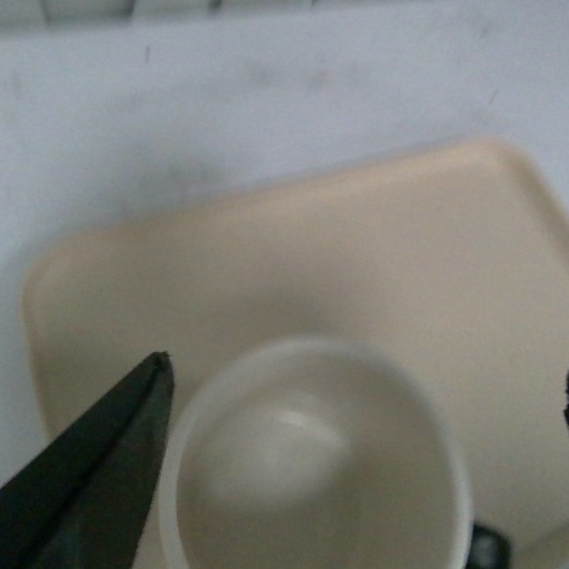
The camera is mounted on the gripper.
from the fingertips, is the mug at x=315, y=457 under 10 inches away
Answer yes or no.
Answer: yes
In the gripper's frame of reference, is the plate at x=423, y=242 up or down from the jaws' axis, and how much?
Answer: down by 9.4 centimeters
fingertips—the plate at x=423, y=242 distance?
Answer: 22.9 centimeters
